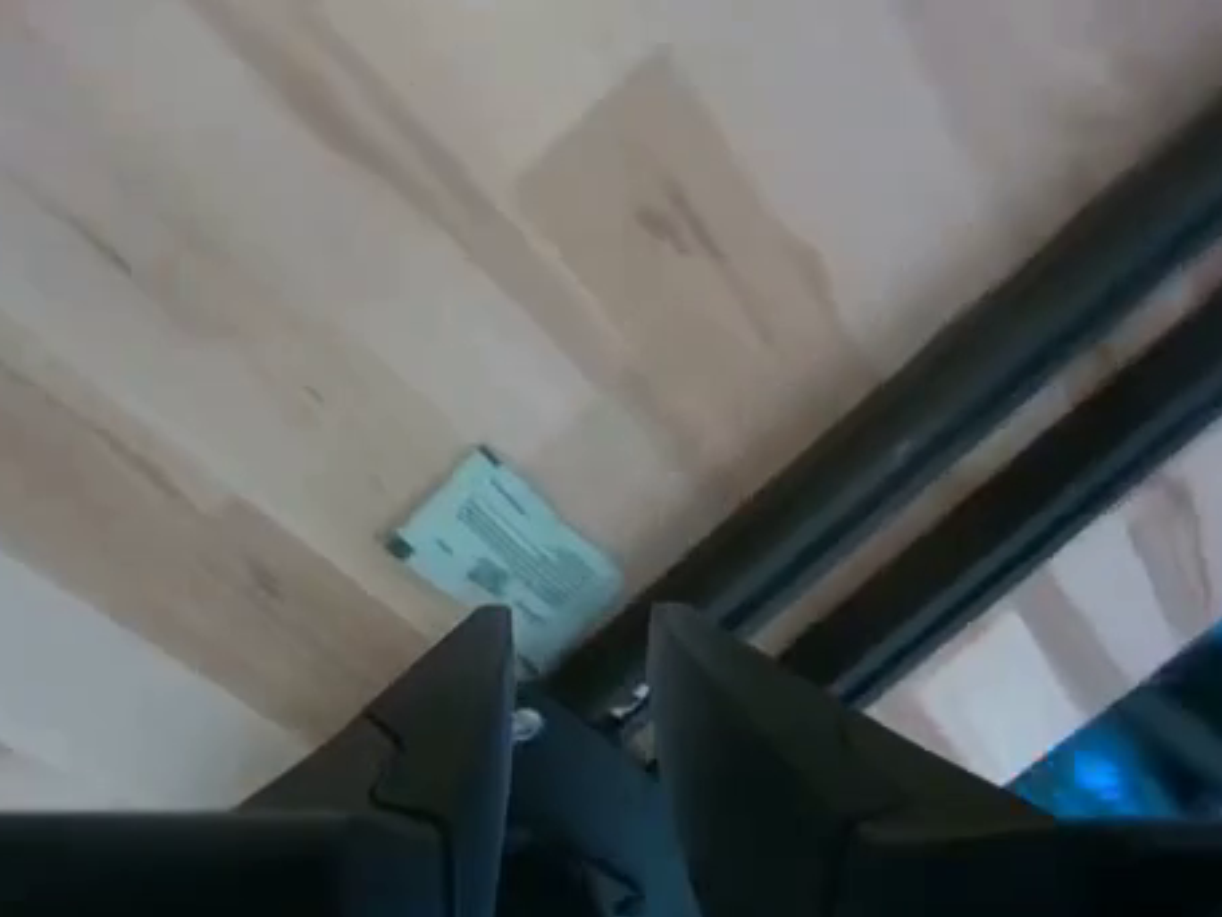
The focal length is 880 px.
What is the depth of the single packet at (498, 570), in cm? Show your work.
Actual span ~ 3.2 cm
Endpoints: (468, 602), (553, 512)
Span in the image = sqrt((553 - 468)**2 + (602 - 512)**2) = 124 px
Depth = focal length * actual span / span in the image = 880 * 3.2 / 124 = 22.7 cm
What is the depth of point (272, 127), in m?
0.17
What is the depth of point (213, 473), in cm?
19.4
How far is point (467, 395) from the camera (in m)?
0.20
